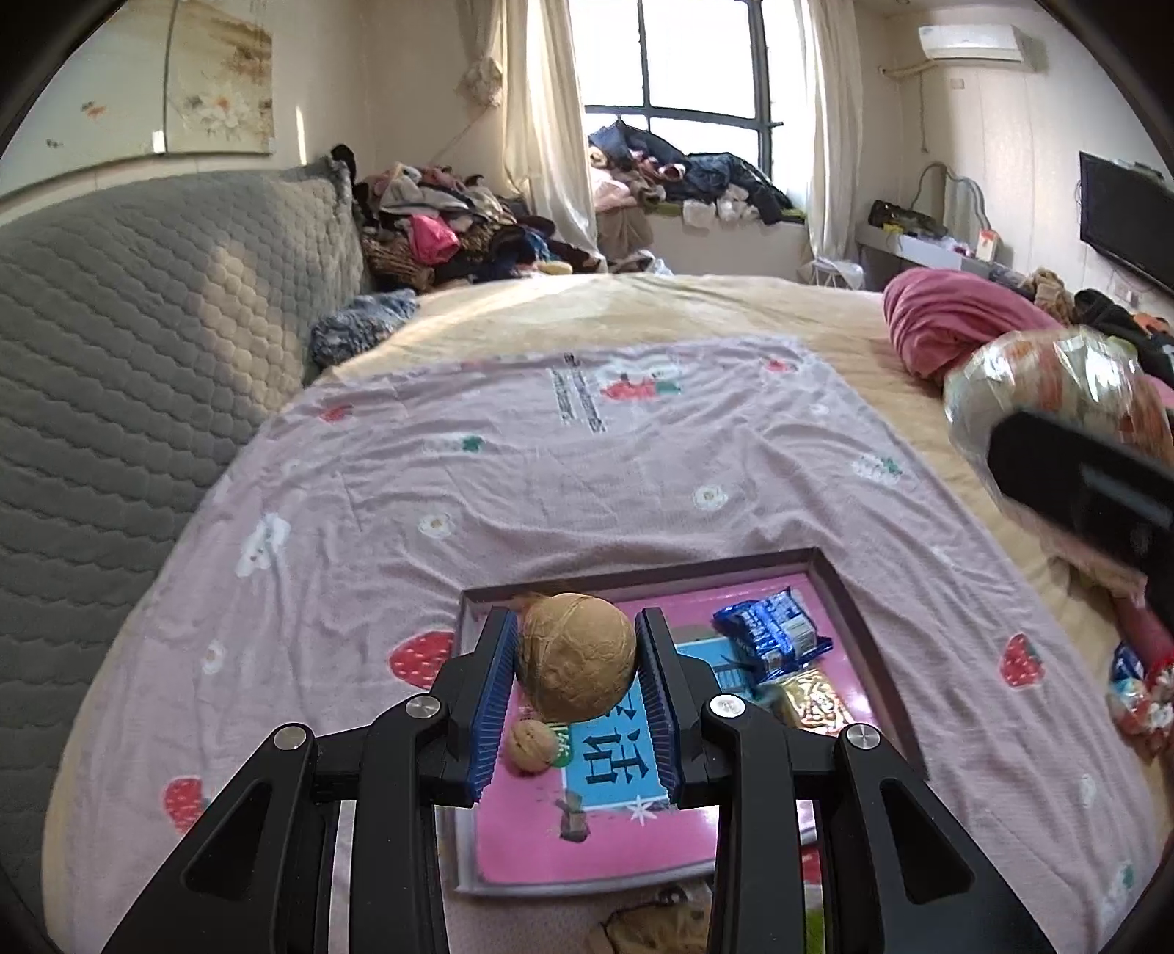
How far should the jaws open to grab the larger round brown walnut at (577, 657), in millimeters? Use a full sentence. Edge to edge, the larger round brown walnut at (577, 657) spans 31 millimeters.
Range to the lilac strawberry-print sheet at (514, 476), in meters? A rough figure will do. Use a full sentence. The lilac strawberry-print sheet at (514, 476) has a depth from the camera of 0.49 meters.
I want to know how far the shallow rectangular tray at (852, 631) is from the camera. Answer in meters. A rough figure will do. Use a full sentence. The range from the camera to the shallow rectangular tray at (852, 631) is 0.30 meters.
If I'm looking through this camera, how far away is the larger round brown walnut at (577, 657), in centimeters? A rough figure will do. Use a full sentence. The larger round brown walnut at (577, 657) sits 10 centimeters from the camera.
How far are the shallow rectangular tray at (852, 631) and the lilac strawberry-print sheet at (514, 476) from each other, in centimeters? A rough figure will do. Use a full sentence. The shallow rectangular tray at (852, 631) and the lilac strawberry-print sheet at (514, 476) are 36 centimeters apart.
